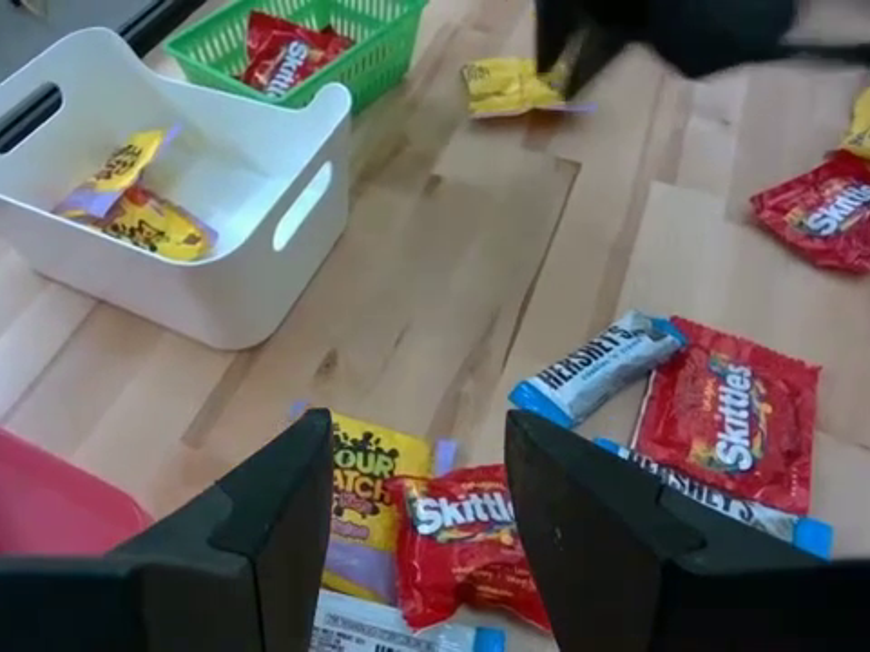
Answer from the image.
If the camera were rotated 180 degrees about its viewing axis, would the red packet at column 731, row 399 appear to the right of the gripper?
no
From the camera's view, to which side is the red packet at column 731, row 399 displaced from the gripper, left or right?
right
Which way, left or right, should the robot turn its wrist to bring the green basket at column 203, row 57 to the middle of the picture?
left
